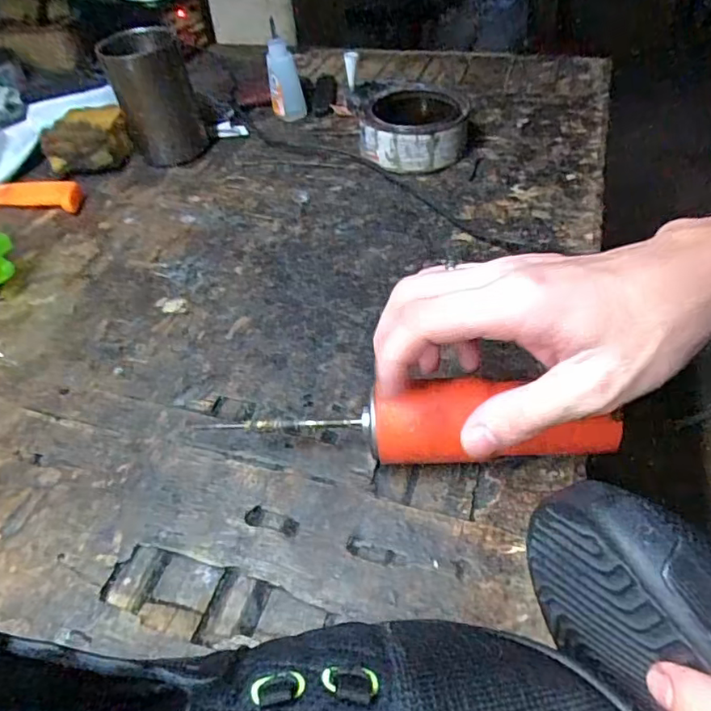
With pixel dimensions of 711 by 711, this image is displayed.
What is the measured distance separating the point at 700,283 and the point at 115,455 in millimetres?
316

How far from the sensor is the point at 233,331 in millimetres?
400

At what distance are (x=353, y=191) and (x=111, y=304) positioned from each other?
236 millimetres

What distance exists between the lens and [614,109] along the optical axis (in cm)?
54.6

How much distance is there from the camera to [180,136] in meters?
0.567

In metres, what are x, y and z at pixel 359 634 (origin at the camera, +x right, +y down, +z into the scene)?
(0.002, 0.102, 0.202)

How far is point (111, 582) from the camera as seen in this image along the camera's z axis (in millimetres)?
280

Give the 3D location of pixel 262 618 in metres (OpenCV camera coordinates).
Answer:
(-0.045, 0.125, 0.263)

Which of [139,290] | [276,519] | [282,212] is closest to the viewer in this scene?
[276,519]

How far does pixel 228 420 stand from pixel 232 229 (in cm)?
21.2

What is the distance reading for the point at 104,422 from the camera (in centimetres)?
35.0

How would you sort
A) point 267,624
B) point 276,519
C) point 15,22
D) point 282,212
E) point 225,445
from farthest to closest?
point 15,22 → point 282,212 → point 225,445 → point 276,519 → point 267,624

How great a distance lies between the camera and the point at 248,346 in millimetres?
389

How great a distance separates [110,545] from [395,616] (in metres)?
0.155

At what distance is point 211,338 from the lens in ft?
1.303

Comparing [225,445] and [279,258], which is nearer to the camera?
[225,445]

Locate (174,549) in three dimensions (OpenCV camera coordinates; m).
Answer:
(-0.095, 0.102, 0.289)

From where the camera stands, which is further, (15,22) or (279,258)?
(15,22)

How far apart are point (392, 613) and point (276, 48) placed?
0.560m

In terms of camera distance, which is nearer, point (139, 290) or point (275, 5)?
point (139, 290)

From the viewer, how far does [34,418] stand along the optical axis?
35.7 cm

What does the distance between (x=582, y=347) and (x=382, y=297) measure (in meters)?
0.212

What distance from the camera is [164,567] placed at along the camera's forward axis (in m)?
0.284
